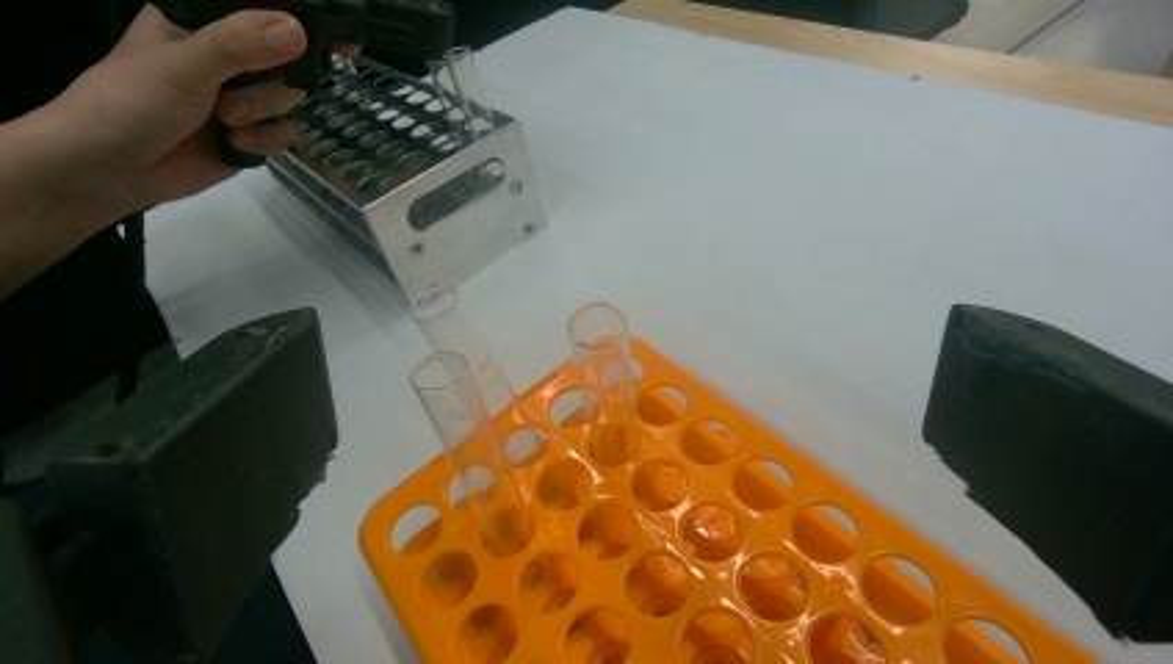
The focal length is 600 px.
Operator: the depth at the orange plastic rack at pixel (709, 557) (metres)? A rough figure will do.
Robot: 0.17 m or so.
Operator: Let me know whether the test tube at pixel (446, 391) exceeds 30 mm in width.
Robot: No.
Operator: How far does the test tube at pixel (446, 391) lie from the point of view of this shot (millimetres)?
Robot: 146 mm from the camera.
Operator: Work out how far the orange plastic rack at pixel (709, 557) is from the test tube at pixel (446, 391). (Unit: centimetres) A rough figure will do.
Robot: Somewhere around 9 cm.
